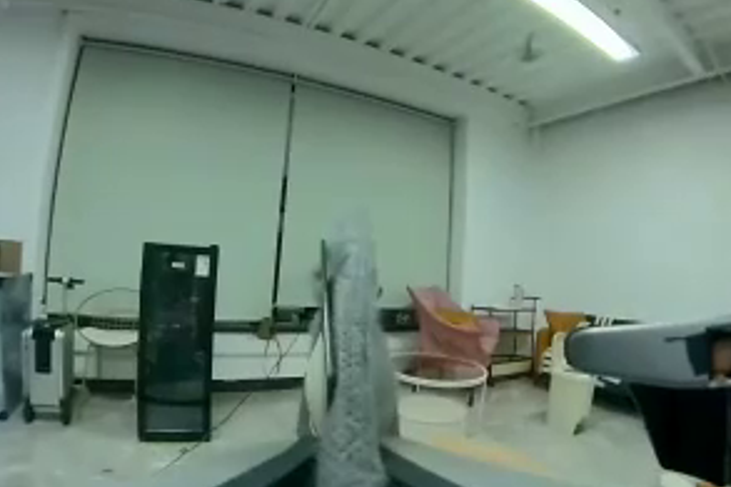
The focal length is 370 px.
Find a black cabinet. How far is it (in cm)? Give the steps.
Position in the image: (180, 345)
Opposite edges: (137, 341), (212, 344)
Size in pixels = sqrt((212 - 137)**2 + (344 - 341)**2) = 75 px
True size ~ 39.3 cm
Distance = focal length * true size / size in pixels = 370 * 39.3 / 75 = 193.9 cm
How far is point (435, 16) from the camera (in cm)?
261.7
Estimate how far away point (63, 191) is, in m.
2.44
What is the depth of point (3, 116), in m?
2.07
